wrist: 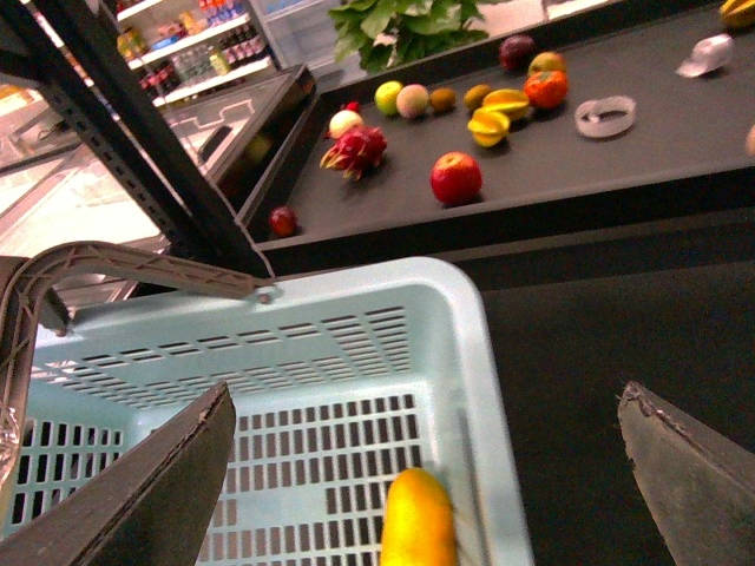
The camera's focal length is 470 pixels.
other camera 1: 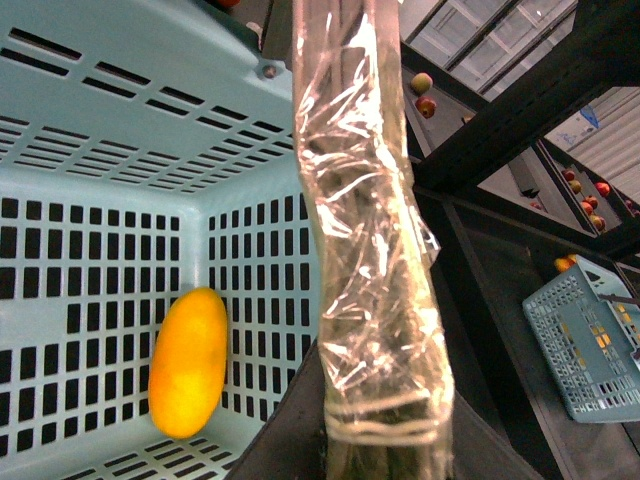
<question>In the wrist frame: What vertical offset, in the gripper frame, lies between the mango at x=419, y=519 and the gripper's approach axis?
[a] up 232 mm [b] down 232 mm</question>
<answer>[b] down 232 mm</answer>
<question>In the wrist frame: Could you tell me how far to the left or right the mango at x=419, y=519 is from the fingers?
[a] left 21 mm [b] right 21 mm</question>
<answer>[b] right 21 mm</answer>
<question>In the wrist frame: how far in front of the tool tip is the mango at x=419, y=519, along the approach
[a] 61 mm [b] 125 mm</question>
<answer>[b] 125 mm</answer>
